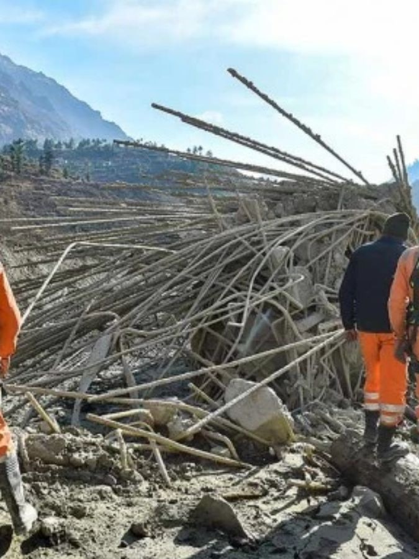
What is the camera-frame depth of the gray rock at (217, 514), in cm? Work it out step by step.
Opposite edges: (191, 516), (250, 537)
Physical size across the view ≈ 32.8 cm
Size in the image = √((250 − 191)² + (537 − 516)²) = 63 px
Focal length ≈ 710 px
Distance from the camera = focal length × physical size ÷ size in the image = 710 × 32.8 ÷ 63 = 369.7 cm
